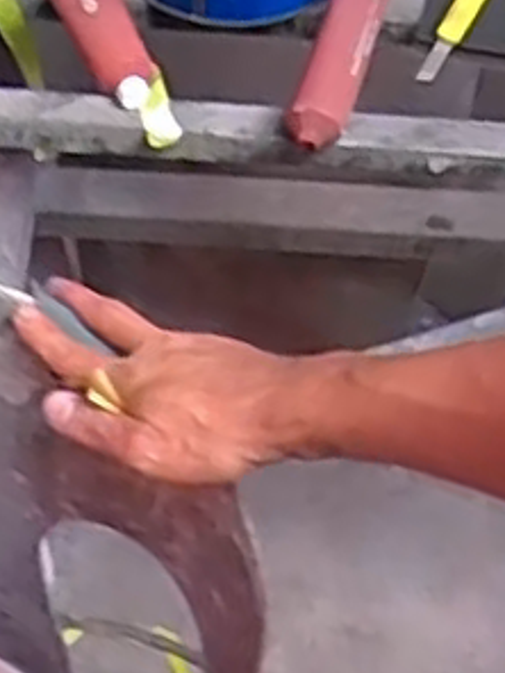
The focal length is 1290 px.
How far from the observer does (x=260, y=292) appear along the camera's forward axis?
1442mm

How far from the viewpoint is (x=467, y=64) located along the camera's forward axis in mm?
795

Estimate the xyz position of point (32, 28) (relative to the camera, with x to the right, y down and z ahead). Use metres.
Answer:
(-0.146, -0.205, 0.835)

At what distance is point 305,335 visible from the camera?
1.526m

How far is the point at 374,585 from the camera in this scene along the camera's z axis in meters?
1.465

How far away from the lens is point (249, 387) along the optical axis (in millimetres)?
588

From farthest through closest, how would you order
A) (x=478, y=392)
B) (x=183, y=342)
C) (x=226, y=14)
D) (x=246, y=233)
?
(x=246, y=233)
(x=226, y=14)
(x=183, y=342)
(x=478, y=392)

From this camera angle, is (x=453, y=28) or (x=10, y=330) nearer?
(x=10, y=330)

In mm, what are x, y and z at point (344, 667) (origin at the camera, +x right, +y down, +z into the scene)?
(94, 344, 1405)

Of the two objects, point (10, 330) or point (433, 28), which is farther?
point (433, 28)

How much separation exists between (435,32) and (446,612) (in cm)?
85.0

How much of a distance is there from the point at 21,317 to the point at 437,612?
938 millimetres

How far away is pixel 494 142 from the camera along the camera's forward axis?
769 mm

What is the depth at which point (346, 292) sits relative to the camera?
4.554 feet

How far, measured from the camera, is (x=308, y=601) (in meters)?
1.428

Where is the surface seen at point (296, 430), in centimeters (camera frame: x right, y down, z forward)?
(1.9, 4.0, 56.3)

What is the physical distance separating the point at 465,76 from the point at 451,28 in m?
0.038

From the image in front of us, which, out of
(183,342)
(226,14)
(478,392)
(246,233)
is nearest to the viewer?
(478,392)

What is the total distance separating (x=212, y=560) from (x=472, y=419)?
222 millimetres

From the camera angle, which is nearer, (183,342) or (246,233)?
(183,342)

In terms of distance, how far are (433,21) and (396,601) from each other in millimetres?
809

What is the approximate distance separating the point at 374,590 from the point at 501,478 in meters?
0.953

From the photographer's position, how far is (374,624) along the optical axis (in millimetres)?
1446
